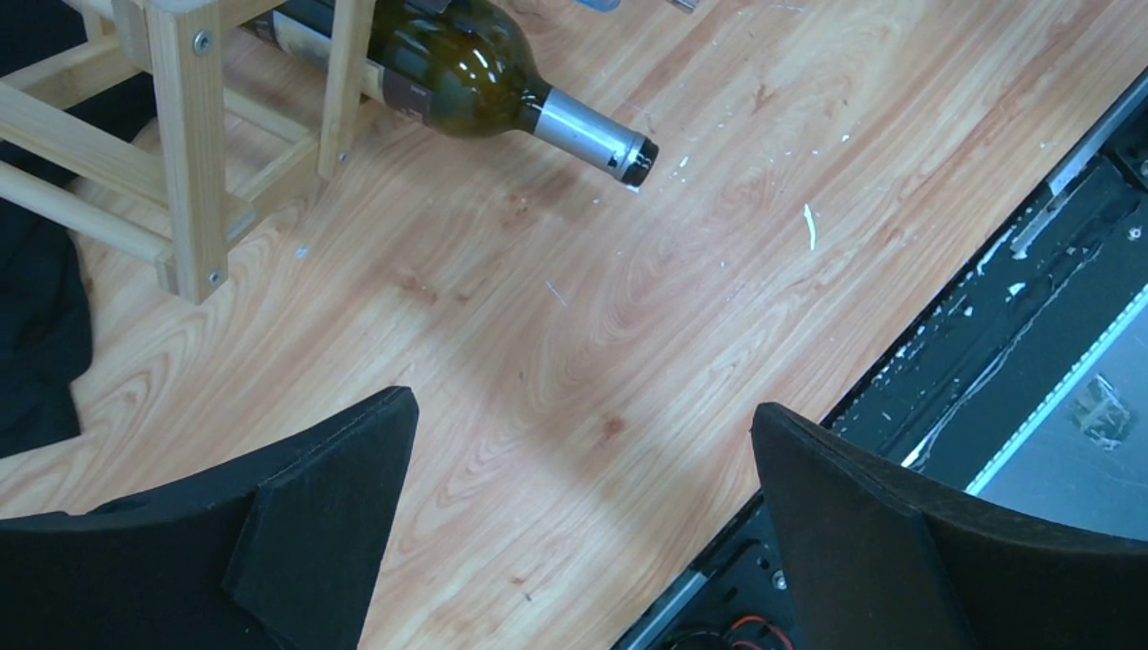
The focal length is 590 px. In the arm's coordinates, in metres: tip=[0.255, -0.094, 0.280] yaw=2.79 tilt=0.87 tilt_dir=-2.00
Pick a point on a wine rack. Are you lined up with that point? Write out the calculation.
Wine rack: at (190, 149)
Spot straight below the gripper: (550, 352)
Offset right in the image ≈ -0.124 m
Offset up in the image ≈ 0.074 m
Image right, in the arm's axes = (cos(yaw), sin(yaw)) = (cos(2.79), sin(2.79)) = (-0.939, 0.344)
Image up, in the arm's axes = (-sin(yaw), cos(yaw)) = (-0.344, -0.939)
Move = offset right * image right + offset up * image up = -0.124 * (-0.939, 0.344) + 0.074 * (-0.344, -0.939) = (0.091, -0.112) m
Target = tip + move = (0.255, -0.094) + (0.091, -0.112) = (0.346, -0.206) m
Length of the move = sqrt(0.091^2 + (-0.112)^2) = 0.144 m
Lined up (within 0.02 m)? 0.144 >= 0.02, so no
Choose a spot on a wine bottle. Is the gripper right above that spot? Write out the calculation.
Wine bottle: at (460, 75)
Spot straight below the gripper: (550, 352)
Offset right in the image ≈ -0.052 m
Offset up in the image ≈ 0.147 m
Image right, in the arm's axes = (cos(yaw), sin(yaw)) = (cos(2.79), sin(2.79)) = (-0.939, 0.344)
Image up, in the arm's axes = (-sin(yaw), cos(yaw)) = (-0.344, -0.939)
Move = offset right * image right + offset up * image up = -0.052 * (-0.939, 0.344) + 0.147 * (-0.344, -0.939) = (-0.002, -0.156) m
Target = tip + move = (0.255, -0.094) + (-0.002, -0.156) = (0.253, -0.250) m
Length of the move = sqrt((-0.002)^2 + (-0.156)^2) = 0.156 m
Lined up (within 0.02 m)? 0.156 >= 0.02, so no
